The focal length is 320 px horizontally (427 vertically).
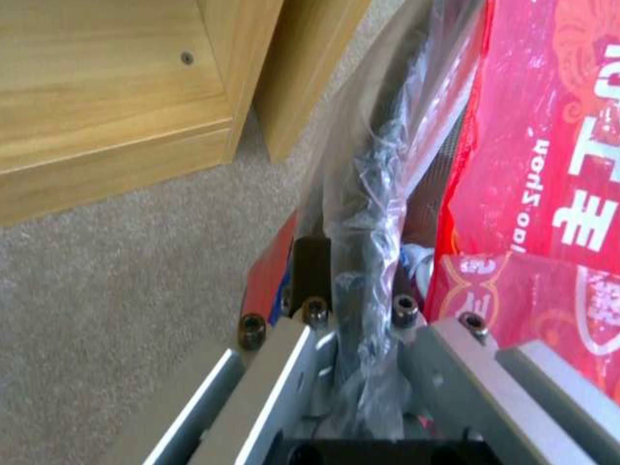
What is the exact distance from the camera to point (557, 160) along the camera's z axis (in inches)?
4.35

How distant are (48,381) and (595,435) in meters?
0.418

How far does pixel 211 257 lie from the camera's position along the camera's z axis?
0.412 meters

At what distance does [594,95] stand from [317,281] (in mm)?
103

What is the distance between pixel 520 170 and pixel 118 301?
0.389 m

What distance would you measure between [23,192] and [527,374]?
401 mm

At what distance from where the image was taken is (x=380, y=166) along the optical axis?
0.115 m

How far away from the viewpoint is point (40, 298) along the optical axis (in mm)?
330

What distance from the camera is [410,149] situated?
11.8 centimetres

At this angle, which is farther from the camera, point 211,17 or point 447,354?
point 211,17

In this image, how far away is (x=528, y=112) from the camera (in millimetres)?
111

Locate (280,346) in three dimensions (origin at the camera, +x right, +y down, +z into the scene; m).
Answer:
(-0.008, 0.022, 0.083)

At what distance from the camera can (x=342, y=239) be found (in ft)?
0.365

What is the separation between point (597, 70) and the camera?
10.5 centimetres

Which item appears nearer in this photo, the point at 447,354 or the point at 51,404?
the point at 447,354

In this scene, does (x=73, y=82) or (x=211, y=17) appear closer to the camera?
(x=73, y=82)

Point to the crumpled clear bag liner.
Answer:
[371, 194]

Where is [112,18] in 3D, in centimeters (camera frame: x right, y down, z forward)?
(-20.9, -17.0, 33.2)
